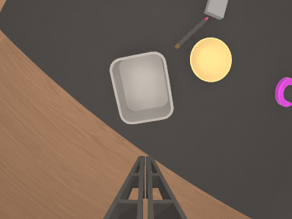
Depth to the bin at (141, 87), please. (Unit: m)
About 0.456 m

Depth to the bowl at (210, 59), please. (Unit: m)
About 0.425 m

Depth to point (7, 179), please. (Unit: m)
About 1.536 m

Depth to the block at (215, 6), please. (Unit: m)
About 0.362 m

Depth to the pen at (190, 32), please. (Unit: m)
About 0.401 m

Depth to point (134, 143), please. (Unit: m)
About 0.510 m

